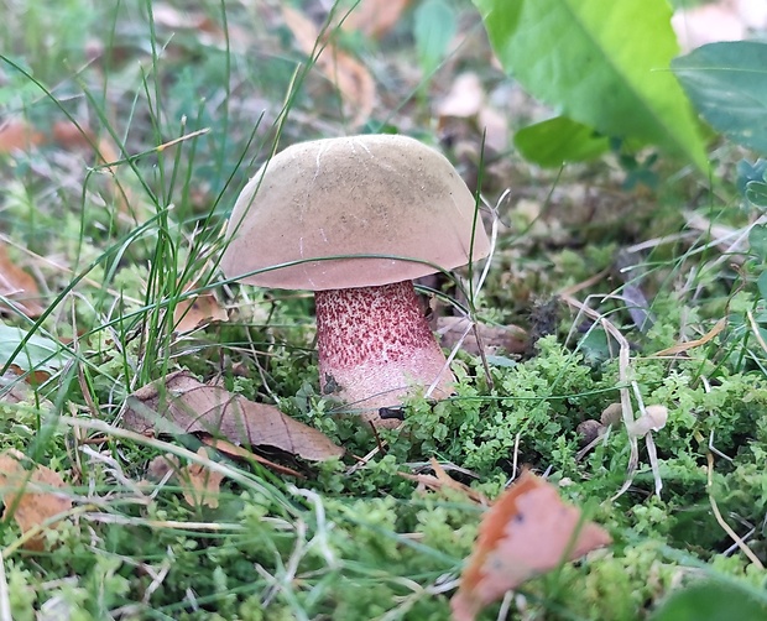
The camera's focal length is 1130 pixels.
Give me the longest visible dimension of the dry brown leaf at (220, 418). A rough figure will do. 0.06 metres
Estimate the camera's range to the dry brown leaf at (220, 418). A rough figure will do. 0.29 metres
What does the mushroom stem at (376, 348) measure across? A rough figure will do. 0.04 metres
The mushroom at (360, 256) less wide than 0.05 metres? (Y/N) N
